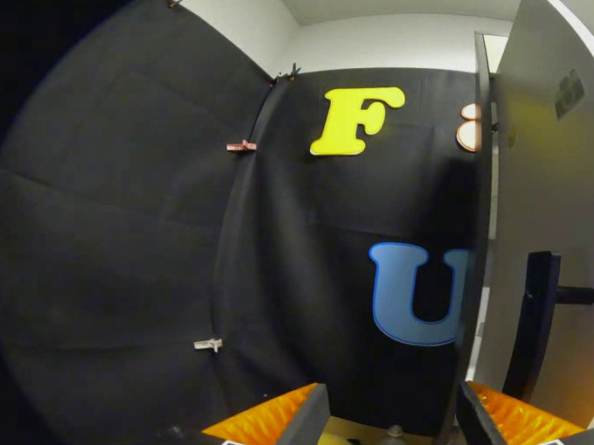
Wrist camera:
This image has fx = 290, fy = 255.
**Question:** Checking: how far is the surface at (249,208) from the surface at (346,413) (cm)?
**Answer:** 83.2

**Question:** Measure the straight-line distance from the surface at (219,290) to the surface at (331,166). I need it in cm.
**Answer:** 57.2

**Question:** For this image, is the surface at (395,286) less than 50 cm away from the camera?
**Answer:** No

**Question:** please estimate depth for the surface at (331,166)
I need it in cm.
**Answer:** 88.0

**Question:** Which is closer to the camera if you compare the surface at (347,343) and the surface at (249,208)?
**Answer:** surface at (347,343)

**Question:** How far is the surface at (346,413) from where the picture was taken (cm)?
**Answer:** 70.9

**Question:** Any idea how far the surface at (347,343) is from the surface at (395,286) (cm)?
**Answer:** 24.3

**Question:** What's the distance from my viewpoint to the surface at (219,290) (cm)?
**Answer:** 87.1

